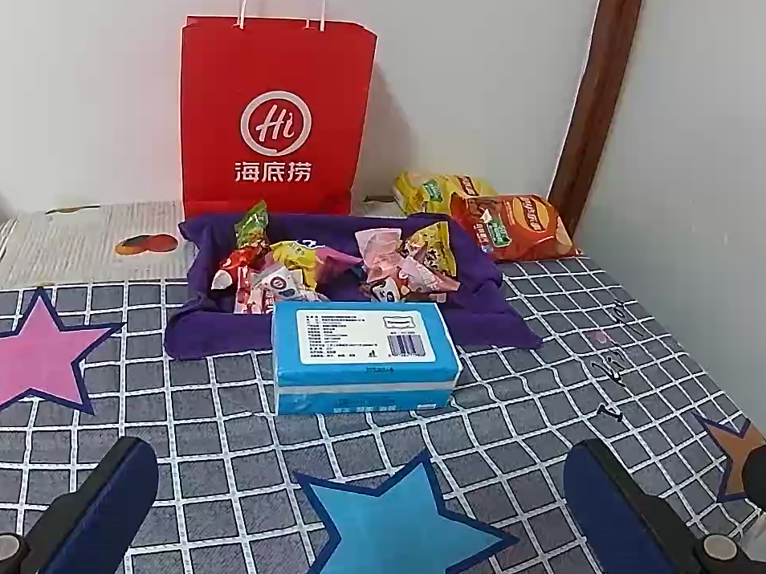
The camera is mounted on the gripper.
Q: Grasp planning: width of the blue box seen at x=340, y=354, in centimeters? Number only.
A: 9.9
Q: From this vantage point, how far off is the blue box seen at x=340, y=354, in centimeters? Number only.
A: 40.4
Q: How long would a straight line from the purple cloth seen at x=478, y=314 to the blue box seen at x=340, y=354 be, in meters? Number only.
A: 0.206
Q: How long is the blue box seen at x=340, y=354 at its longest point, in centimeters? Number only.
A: 15.5
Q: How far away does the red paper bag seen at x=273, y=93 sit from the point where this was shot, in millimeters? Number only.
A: 527
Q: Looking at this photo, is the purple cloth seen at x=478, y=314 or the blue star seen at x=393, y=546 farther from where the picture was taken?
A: purple cloth
